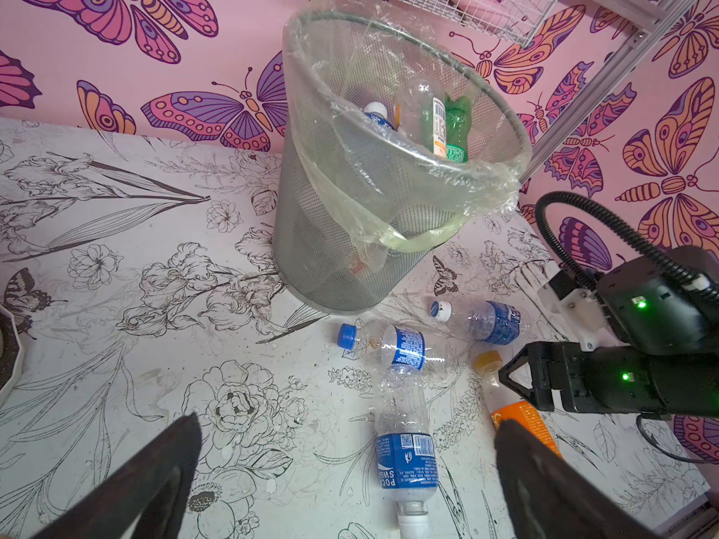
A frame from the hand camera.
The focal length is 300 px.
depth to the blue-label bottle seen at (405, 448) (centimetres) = 33.8
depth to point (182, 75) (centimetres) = 47.5
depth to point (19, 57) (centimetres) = 40.3
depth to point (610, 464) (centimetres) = 49.3
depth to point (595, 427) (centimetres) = 52.2
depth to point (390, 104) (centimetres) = 42.0
